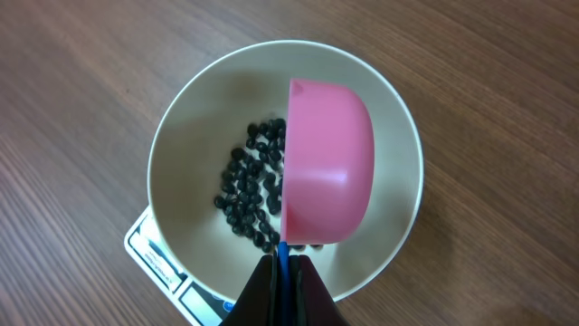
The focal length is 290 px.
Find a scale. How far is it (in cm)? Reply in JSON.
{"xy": [204, 309], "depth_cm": 24.4}
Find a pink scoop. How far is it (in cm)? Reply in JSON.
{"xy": [328, 164], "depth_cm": 8.9}
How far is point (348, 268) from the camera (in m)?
0.17
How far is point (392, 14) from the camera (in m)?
0.31
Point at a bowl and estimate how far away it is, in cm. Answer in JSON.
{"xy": [233, 95], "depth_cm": 23.1}
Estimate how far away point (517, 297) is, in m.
0.23
